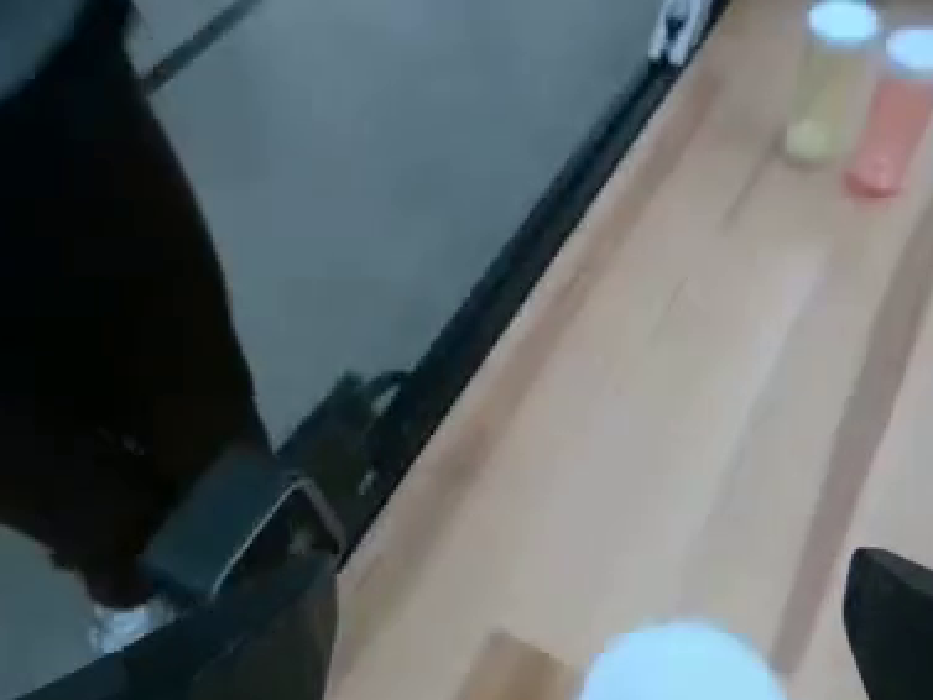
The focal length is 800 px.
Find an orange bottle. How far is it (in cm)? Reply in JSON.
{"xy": [919, 48], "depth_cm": 29.1}
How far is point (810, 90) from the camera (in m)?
0.33
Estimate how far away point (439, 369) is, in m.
0.30
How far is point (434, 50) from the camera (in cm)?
184.2
